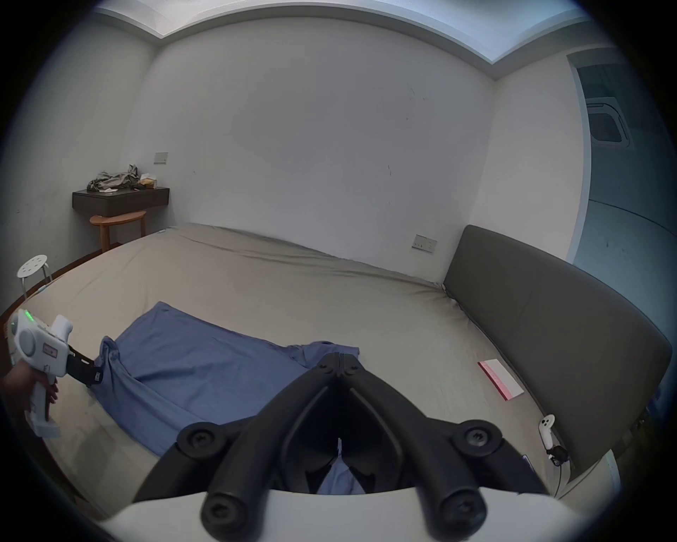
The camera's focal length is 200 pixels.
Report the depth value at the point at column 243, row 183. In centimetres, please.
117.1 centimetres

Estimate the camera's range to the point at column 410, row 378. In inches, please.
19.7 inches

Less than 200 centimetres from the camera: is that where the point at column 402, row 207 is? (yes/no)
yes

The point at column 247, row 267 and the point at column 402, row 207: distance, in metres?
0.997 metres

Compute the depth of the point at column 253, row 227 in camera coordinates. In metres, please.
1.281 metres

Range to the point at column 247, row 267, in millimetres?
858 millimetres

